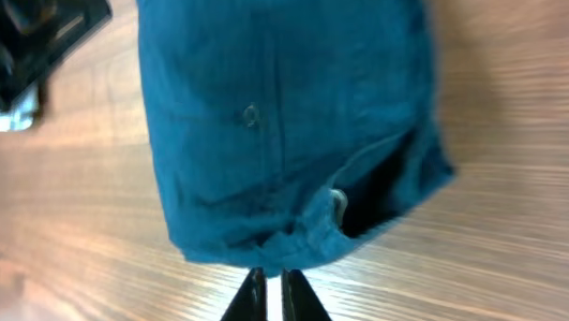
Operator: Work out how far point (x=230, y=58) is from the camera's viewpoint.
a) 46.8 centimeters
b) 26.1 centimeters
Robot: b
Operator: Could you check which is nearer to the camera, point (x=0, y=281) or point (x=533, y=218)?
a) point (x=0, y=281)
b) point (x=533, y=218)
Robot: b
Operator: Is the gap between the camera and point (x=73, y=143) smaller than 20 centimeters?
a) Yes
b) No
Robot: b
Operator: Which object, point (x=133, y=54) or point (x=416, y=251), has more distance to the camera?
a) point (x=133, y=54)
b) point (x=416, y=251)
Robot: a
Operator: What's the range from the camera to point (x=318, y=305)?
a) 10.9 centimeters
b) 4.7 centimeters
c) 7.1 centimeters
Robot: c
